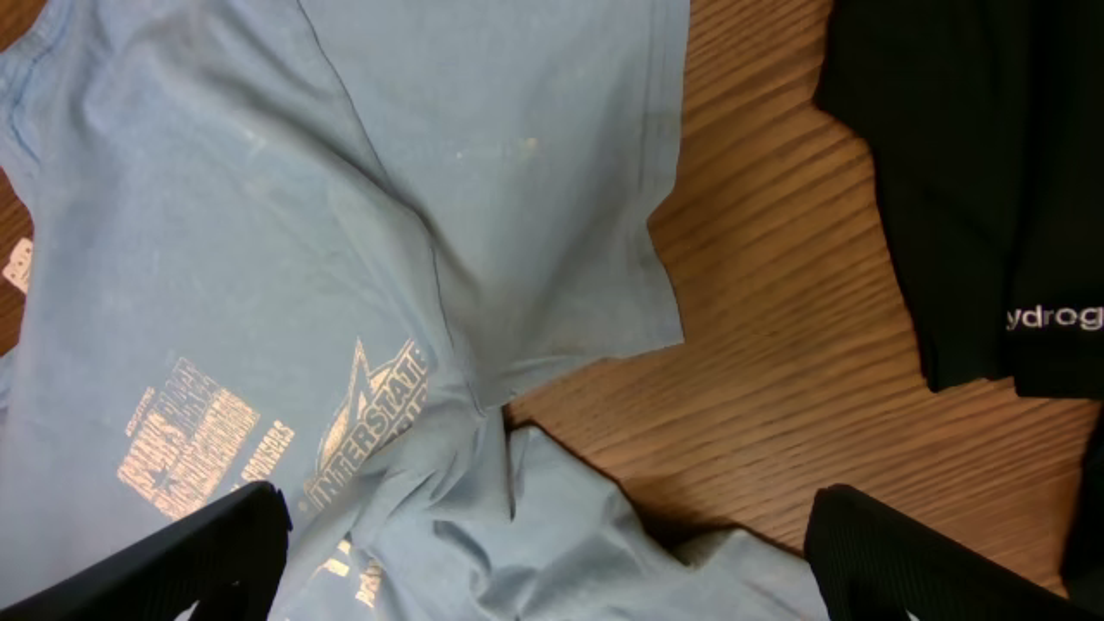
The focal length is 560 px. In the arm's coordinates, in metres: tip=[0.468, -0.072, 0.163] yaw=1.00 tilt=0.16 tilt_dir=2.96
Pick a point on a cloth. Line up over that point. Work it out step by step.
Cloth: at (301, 299)
Spot straight below the gripper: (571, 282)
Offset right in the picture ≈ -0.130 m
Offset up in the picture ≈ -0.012 m
Picture right, in the arm's axes = (cos(yaw), sin(yaw)) = (cos(1.00), sin(1.00)) = (0.540, 0.841)
Picture up, in the arm's axes = (-sin(yaw), cos(yaw)) = (-0.841, 0.540)
Move = offset right × picture right + offset up × picture up = -0.130 × (0.540, 0.841) + (-0.012) × (-0.841, 0.540) = (-0.060, -0.116) m
Target = tip + move = (0.468, -0.072) + (-0.060, -0.116) = (0.408, -0.188) m
Length of the move = √((-0.060)² + (-0.116)²) = 0.131 m
Lined up to begin with (within 0.02 m)? 0.131 ≥ 0.02, so no
